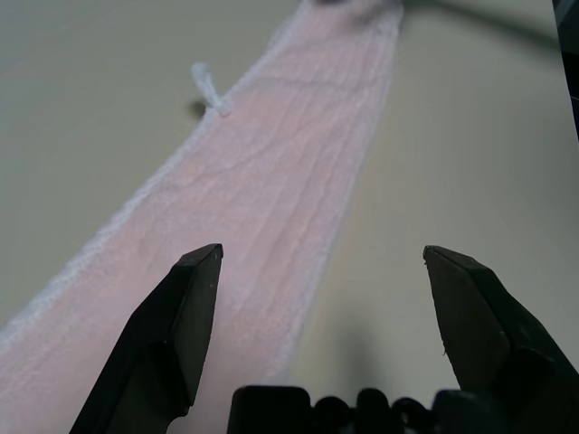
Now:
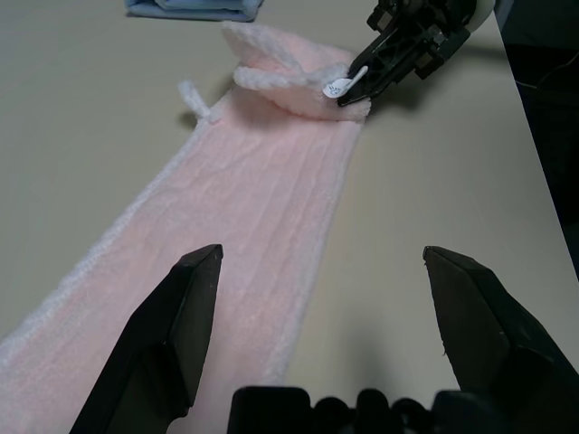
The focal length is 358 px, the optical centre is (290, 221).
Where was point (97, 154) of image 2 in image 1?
[99, 141]
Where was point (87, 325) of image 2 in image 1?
[75, 331]
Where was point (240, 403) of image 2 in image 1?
on the gripper
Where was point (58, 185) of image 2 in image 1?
[56, 173]
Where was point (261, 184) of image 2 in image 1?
[267, 188]
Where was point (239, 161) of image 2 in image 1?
[247, 160]
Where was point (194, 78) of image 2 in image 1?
[206, 63]
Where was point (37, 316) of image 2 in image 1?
[24, 316]
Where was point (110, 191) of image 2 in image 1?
[110, 183]
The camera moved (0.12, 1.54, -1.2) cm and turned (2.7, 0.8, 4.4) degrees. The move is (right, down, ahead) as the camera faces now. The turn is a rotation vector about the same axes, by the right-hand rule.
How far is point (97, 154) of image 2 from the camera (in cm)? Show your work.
Same point in image 1: (99, 141)
Lens distortion: small
With the camera's turn undone = (99, 141) rotated by (-2.7, -0.8, -4.4) degrees = (89, 173)
Parallax in y = 173 - 154 = 19 px
Pixels from centre = 173 - 221 = -48 px
Depth = (focal length · move down - pixels from centre · move ahead) / parallax = (358 · 1.54 - (-48) · (-1.2)) / 19 = (551.32 - 57.6) / 19 = 493.72 / 19 = 26.0 cm
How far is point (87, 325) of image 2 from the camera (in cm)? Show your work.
Same point in image 1: (75, 331)
Lens distortion: small
With the camera's turn undone = (75, 331) rotated by (-2.7, -0.8, -4.4) degrees = (74, 368)
Parallax in y = 368 - 325 = 43 px
Pixels from centre = 368 - 221 = 147 px
Depth = (focal length · move down - pixels from centre · move ahead) / parallax = (358 · 1.54 - 147 · (-1.2)) / 43 = (551.32 - (-176.4)) / 43 = 727.72 / 43 = 16.9 cm
